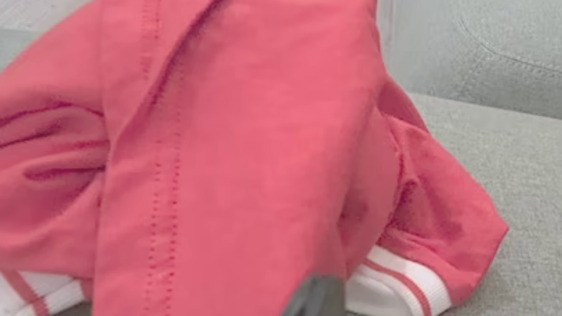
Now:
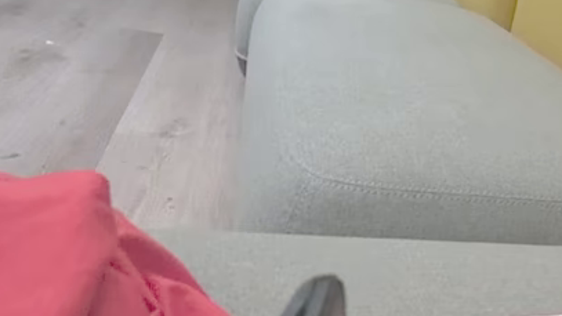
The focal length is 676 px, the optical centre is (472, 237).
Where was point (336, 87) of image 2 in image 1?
out of view
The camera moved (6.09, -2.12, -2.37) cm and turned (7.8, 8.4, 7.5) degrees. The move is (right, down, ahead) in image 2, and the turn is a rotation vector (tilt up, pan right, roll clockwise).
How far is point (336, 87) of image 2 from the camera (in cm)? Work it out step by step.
Same point in image 1: out of view, so can't triangulate
Depth by eye ~ 82.1 cm
